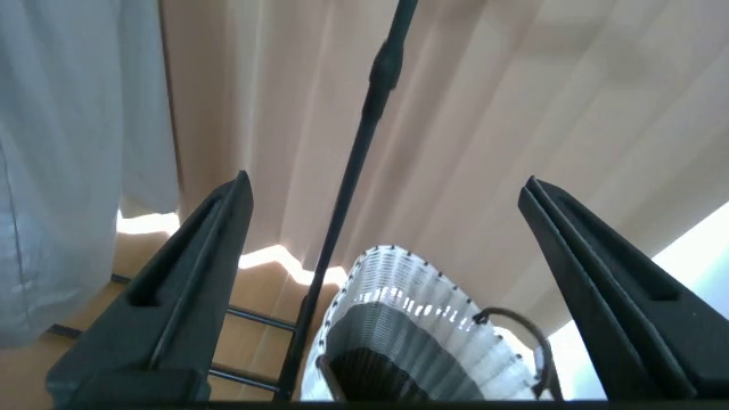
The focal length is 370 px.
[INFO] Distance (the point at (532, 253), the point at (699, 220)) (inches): 13
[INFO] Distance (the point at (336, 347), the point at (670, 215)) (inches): 29
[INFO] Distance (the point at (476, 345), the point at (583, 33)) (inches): 21
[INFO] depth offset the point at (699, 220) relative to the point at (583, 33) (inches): 7
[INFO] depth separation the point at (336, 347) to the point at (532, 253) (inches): 7
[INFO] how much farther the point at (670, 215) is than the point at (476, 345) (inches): 6
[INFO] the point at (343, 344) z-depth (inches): 30
